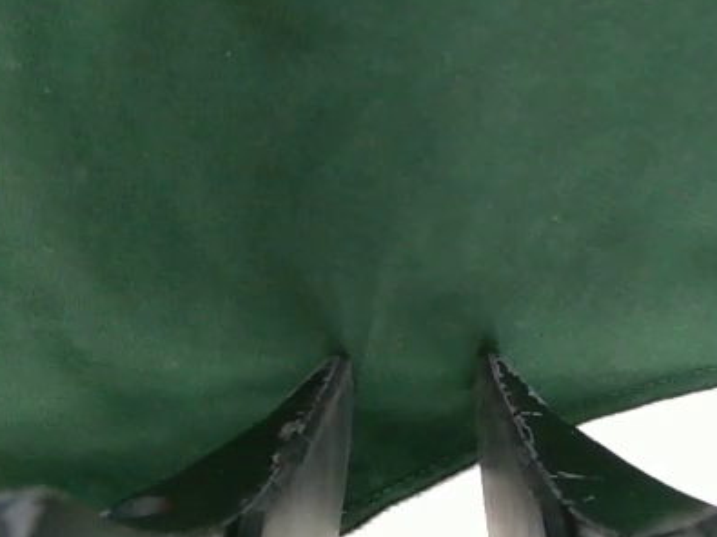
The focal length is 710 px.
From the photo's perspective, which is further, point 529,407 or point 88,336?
point 88,336

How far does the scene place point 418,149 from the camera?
12.6 centimetres

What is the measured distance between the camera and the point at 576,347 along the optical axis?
14.1cm

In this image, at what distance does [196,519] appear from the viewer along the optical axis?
0.068m

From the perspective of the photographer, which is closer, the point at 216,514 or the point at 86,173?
the point at 216,514

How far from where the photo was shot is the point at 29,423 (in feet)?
0.491

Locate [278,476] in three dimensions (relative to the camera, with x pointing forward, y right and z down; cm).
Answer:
(8.5, -0.9, 2.5)

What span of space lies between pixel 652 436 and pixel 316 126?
99 millimetres

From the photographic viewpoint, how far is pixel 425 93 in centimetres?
12.2

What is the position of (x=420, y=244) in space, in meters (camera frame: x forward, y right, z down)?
(0.133, 0.012, -0.005)

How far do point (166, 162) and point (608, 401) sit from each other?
0.101 metres

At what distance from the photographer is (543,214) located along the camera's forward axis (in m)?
0.131

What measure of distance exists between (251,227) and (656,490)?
0.084 metres

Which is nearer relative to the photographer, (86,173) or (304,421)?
(304,421)

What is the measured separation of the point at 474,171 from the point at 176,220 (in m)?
0.055

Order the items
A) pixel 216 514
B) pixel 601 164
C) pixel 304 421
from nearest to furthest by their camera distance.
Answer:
pixel 216 514, pixel 304 421, pixel 601 164

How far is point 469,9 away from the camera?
116 mm

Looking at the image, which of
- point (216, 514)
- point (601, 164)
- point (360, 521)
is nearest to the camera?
point (216, 514)

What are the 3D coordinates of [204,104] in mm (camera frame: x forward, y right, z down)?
(125, -26, -28)

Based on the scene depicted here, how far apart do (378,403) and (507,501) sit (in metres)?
0.052

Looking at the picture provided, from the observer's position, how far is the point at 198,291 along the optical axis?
0.137 metres

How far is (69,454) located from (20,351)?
26 millimetres

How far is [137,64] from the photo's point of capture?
12.2 cm
